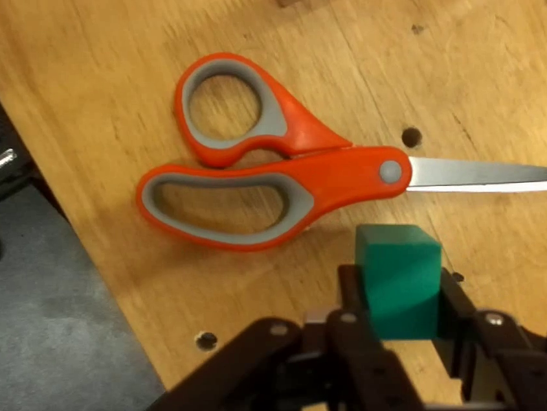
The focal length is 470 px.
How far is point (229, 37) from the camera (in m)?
0.20
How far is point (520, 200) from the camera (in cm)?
22.9
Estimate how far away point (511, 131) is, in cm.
22.6
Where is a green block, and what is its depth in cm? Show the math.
Position in the image: (397, 250)
Opposite edges: (363, 281), (439, 281)
Size in pixels = 439 - 363 = 76 px
Real size ~ 2.5 cm
Distance from the camera = focal length * real size / size in pixels = 470 * 2.5 / 76 = 15.5 cm
